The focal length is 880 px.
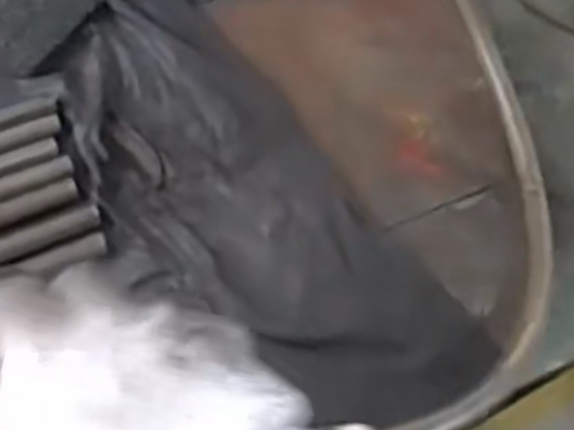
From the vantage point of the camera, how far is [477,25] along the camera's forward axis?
537 mm

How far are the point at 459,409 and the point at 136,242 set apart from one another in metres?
0.185

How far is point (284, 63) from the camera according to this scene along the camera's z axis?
0.530 metres

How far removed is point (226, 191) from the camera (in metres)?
0.496

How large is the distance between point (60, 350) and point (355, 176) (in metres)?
0.282

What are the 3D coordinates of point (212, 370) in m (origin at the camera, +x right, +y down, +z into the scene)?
(-0.023, 0.047, 0.271)

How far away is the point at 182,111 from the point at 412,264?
0.157 m

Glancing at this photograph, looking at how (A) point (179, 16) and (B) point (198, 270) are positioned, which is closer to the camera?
(B) point (198, 270)

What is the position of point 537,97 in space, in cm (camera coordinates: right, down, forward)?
(15.0, -7.2, 54.5)

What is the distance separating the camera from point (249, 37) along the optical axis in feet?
1.748

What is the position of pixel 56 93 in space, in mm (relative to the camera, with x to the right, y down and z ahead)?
(-136, -72, 504)

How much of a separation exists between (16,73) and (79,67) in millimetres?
37

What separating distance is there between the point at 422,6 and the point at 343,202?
0.155 m

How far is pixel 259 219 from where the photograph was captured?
1.610 feet

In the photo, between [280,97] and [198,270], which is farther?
[280,97]

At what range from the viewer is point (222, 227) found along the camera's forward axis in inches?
19.18

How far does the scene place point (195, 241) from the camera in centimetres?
48.1

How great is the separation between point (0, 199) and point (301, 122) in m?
0.178

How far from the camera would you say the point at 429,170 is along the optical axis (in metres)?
0.507

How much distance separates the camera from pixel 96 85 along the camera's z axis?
508 mm
